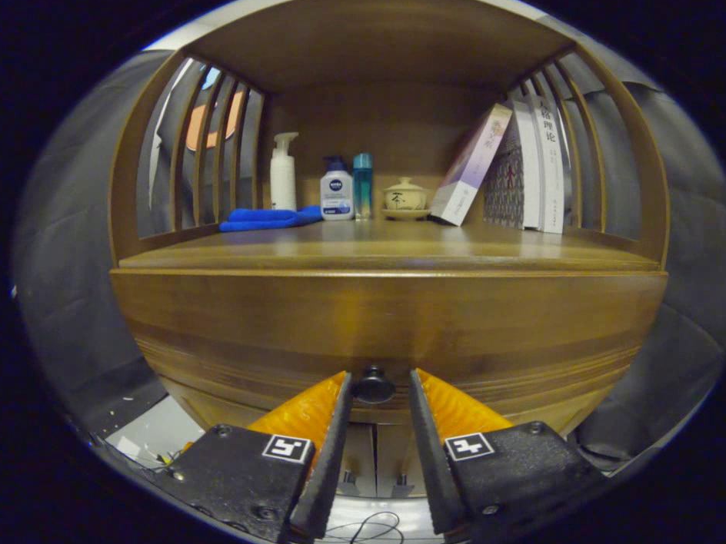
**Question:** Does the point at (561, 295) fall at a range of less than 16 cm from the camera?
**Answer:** Yes.

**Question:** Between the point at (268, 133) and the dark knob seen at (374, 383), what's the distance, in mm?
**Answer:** 551 mm.

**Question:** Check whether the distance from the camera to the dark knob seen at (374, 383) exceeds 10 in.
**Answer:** No.

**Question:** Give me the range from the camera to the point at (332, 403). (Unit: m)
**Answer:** 0.102 m.

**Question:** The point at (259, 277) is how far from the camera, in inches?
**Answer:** 4.9 in.

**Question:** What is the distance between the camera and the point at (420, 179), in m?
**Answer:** 0.437 m.

